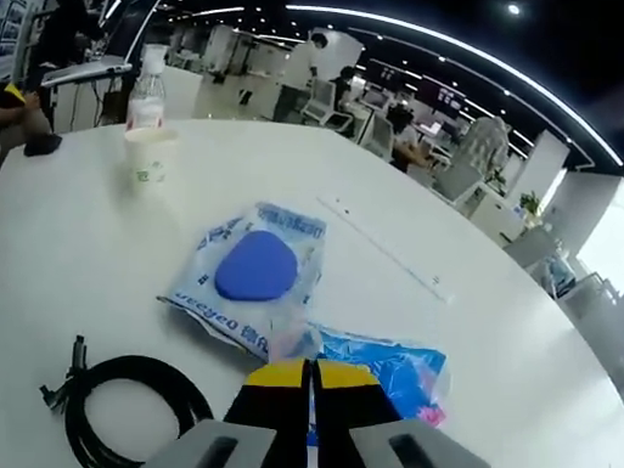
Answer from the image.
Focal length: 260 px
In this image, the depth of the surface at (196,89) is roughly 165cm.
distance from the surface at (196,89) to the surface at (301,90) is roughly 189cm
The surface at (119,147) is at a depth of 38cm.
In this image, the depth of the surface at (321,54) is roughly 292cm.
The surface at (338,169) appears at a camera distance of 64cm.
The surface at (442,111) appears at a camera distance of 252cm.
